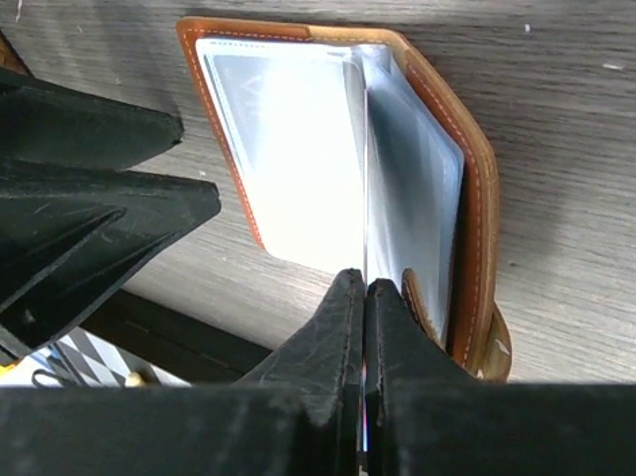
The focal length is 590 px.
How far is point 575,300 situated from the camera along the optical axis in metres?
0.174

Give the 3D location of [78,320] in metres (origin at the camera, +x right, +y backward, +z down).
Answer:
(-0.079, -0.205, 0.027)

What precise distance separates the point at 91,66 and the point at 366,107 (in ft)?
0.516

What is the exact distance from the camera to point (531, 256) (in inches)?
6.89

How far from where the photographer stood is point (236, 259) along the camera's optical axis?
0.957 feet

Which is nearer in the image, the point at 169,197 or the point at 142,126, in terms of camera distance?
the point at 169,197

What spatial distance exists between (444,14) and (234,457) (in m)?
0.137

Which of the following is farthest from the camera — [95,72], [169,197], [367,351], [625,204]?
[95,72]

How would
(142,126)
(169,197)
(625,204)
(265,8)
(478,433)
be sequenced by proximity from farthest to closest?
(142,126)
(169,197)
(265,8)
(625,204)
(478,433)

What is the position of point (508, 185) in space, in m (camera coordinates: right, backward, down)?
(0.055, -0.165, -0.015)

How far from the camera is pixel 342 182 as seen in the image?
0.197 metres

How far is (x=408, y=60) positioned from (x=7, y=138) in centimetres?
14.8

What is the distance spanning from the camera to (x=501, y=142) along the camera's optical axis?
157mm

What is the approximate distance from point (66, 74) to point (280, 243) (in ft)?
0.439

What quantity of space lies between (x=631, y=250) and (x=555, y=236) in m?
0.021

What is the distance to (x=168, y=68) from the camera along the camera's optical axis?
0.232m

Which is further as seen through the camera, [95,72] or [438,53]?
[95,72]

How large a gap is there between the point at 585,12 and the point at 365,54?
0.059 meters

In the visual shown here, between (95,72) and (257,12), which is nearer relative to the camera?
(257,12)

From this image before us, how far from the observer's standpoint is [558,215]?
0.524ft

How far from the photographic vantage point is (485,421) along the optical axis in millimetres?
33

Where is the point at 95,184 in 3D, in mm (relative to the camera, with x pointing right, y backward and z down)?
(-68, -187, -17)

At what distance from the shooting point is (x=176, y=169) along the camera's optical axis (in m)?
0.273
